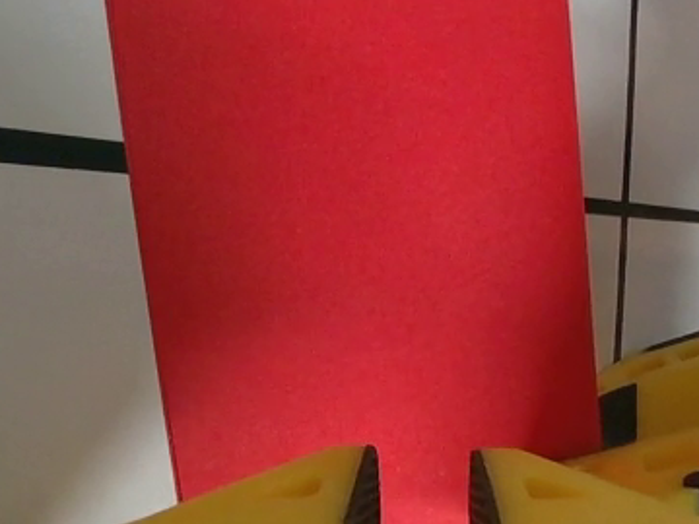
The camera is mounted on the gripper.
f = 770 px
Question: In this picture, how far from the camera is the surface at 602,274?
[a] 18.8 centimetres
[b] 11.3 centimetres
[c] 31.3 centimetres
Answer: a

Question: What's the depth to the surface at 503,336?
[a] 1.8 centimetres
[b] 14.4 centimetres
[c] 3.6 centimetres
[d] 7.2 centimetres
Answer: b

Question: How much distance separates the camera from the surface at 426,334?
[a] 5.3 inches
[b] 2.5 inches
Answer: a

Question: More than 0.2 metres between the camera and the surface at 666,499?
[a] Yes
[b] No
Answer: b

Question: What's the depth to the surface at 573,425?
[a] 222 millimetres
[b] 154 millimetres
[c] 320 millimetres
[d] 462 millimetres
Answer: b

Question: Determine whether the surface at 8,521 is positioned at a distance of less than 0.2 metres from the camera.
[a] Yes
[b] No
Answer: a

